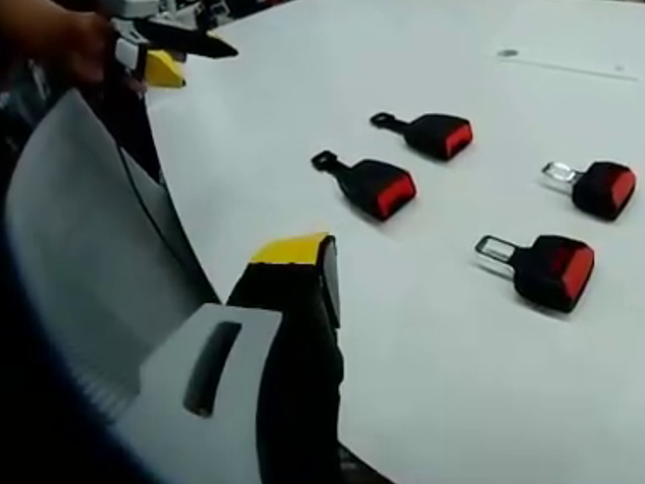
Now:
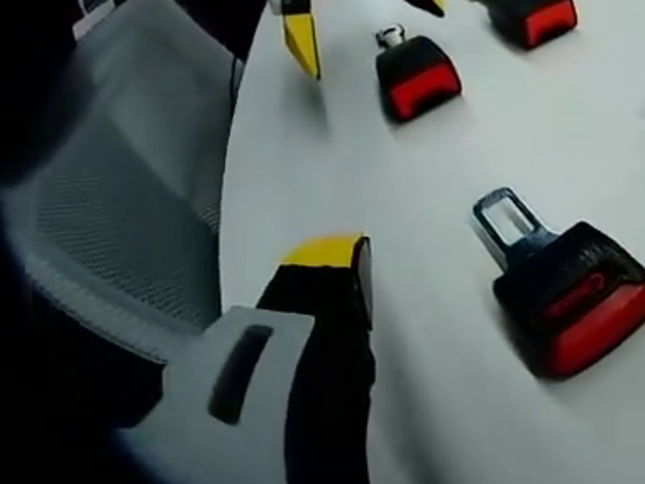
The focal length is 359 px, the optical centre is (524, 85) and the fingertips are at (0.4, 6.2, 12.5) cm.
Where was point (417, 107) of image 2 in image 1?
[390, 208]
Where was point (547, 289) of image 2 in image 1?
[544, 261]
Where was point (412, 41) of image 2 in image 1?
[364, 163]
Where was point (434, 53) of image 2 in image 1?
[392, 168]
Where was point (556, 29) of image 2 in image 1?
[461, 144]
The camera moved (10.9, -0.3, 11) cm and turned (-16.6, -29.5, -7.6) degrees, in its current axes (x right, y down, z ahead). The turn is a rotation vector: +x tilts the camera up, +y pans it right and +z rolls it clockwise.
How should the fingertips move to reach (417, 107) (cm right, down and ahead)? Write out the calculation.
Match in image 1: (390, 208)
Lens distortion: too large to triangulate
Estimated depth ~ 22.5 cm
Right of the camera ~ -7.0 cm
Down from the camera ~ 1.4 cm
From the fingertips = (right, down, depth) - fingertips = (-7.0, 1.4, 22.5) - (0.4, 6.2, 12.5) = (-7.4, -4.8, 10.0) cm
Would closing now pinch that exact spot? no
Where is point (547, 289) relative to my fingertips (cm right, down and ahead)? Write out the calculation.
Match in image 1: (544, 261)
Lens distortion: large, but it has little effect on this depth
Corrected for the turn = (544, 261) rotated by (16.6, 29.5, 7.6) degrees = (721, 174)
Parallax in x = 721 - 547 = 174 px
Pixels from centre = 721 - 524 = 197 px
Depth = (focal length * move right - pixels from centre * move ahead) / parallax = (359 * 10.9 - 197 * 11) / 174 = (3913.1 - 2167) / 174 = 1746.1 / 174 = 10.0 cm
Right of the camera ~ 0.7 cm
Down from the camera ~ 6.4 cm
From the fingertips = (right, down, depth) - fingertips = (0.7, 6.4, 10.0) - (0.4, 6.2, 12.5) = (0.3, 0.2, -2.5) cm
Would closing now pinch that exact spot? maybe
